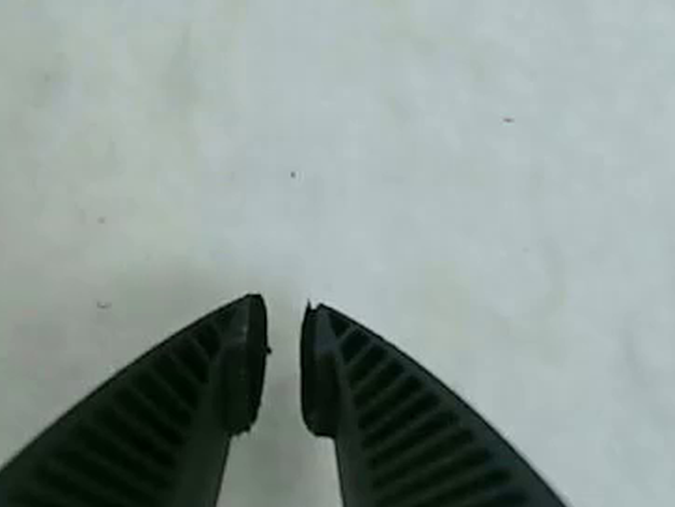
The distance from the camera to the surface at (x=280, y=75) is 16.5 centimeters.
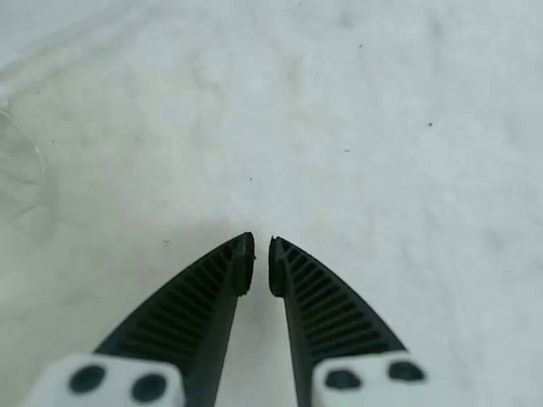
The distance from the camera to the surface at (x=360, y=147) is 16.7 centimeters.
